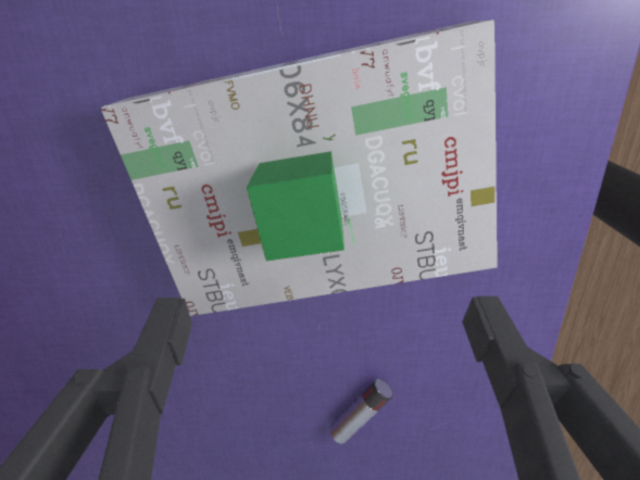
**Question:** depth of the book located at (379, 143)
Measure in inches. No need to be exact. Use a full sentence.
**Answer:** Looking through the camera, the book located at (379, 143) is about 8 inches away.

**Question:** How far back from the lens is the battery located at (361, 411)? Measure in inches. No need to be exact. Use a full sentence.
**Answer:** The camera sees the battery located at (361, 411) at a depth of 13 inches.

**Question:** Depth ordering question: the block located at (297, 206) in front of pixel (521, 17) relative to the camera?
**Answer:** Yes

**Question:** What's the camera-distance offset of pixel (599, 75) beyond pixel (304, 179)? Measure in inches. No need to be exact. Use a full sentence.
**Answer:** Along the optical axis, pixel (599, 75) lies beyond pixel (304, 179) by 2 inches.

